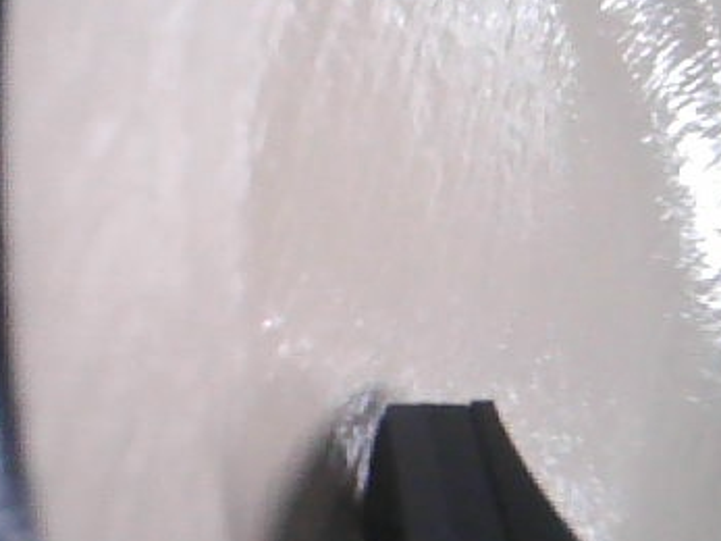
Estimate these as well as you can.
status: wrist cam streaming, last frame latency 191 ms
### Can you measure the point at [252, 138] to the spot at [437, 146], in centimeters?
4.0

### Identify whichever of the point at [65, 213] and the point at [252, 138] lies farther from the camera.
point at [252, 138]

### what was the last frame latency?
191 ms

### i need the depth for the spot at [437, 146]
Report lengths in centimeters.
14.1

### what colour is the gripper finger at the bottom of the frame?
The gripper finger is black.

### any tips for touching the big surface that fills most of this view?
Go in slowly with light contact, since it looks smooth and could be slippery.

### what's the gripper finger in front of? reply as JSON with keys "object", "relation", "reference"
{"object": "gripper finger", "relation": "in front of", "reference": "pale shiny surface"}

